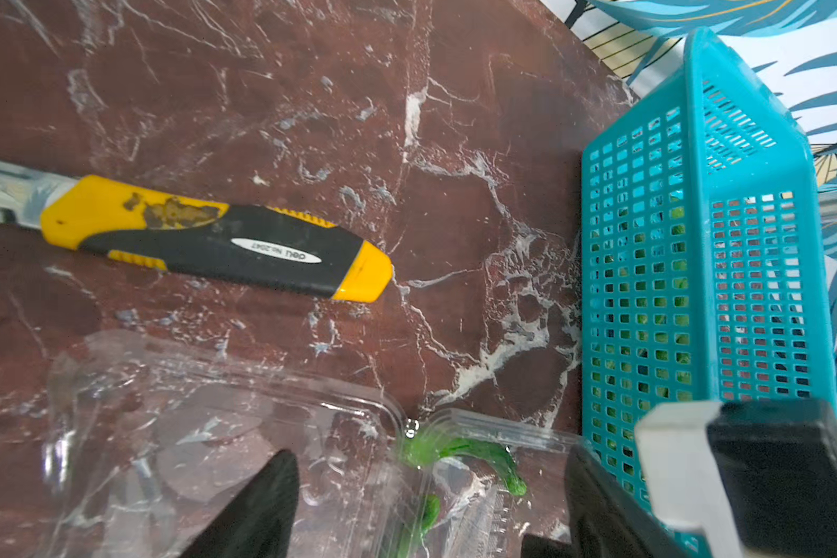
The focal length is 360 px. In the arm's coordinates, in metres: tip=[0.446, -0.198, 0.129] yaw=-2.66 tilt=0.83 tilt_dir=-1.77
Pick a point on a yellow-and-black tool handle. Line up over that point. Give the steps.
Yellow-and-black tool handle: pixel (288, 250)
Where the gripper would land: (310, 392)
Gap right in the picture ~ -0.020 m
Gap up in the picture ~ 0.065 m
Picture right, in the arm's axes = (cos(yaw), sin(yaw)) = (cos(-2.66), sin(-2.66)) = (-0.886, -0.463)
Picture up, in the arm's axes = (-sin(yaw), cos(yaw)) = (0.463, -0.886)
Move = gap right * picture right + gap up * picture up = -0.020 * (-0.886, -0.463) + 0.065 * (0.463, -0.886) = (0.048, -0.048) m
New position = tip + move = (0.446, -0.198) + (0.048, -0.048) = (0.494, -0.246) m
Distance to move = sqrt(0.048**2 + (-0.048)**2) = 0.068 m
Lined up already (within 0.02 m)? 0.068 >= 0.02, so no
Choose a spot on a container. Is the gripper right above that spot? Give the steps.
Container: pixel (171, 419)
Where the gripper would land: (310, 392)
Gap right in the picture ~ -0.059 m
Gap up in the picture ~ -0.004 m
Picture right, in the arm's axes = (cos(yaw), sin(yaw)) = (cos(-2.66), sin(-2.66)) = (-0.886, -0.463)
Picture up, in the arm's axes = (-sin(yaw), cos(yaw)) = (0.463, -0.886)
Move = gap right * picture right + gap up * picture up = -0.059 * (-0.886, -0.463) + (-0.004) * (0.463, -0.886) = (0.050, 0.031) m
New position = tip + move = (0.446, -0.198) + (0.050, 0.031) = (0.496, -0.167) m
Distance to move = sqrt(0.050**2 + 0.031**2) = 0.059 m
Lined up (within 0.02 m)? 0.059 >= 0.02, so no
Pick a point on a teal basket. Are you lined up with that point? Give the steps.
Teal basket: pixel (707, 309)
Where the gripper would land: (310, 392)
Gap right in the picture ~ 0.190 m
Gap up in the picture ~ 0.040 m
Picture right, in the arm's axes = (cos(yaw), sin(yaw)) = (cos(-2.66), sin(-2.66)) = (-0.886, -0.463)
Picture up, in the arm's axes = (-sin(yaw), cos(yaw)) = (0.463, -0.886)
Move = gap right * picture right + gap up * picture up = 0.190 * (-0.886, -0.463) + 0.040 * (0.463, -0.886) = (-0.150, -0.123) m
New position = tip + move = (0.446, -0.198) + (-0.150, -0.123) = (0.296, -0.321) m
Distance to move = sqrt((-0.150)**2 + (-0.123)**2) = 0.194 m
Lined up (within 0.02 m)? 0.194 >= 0.02, so no
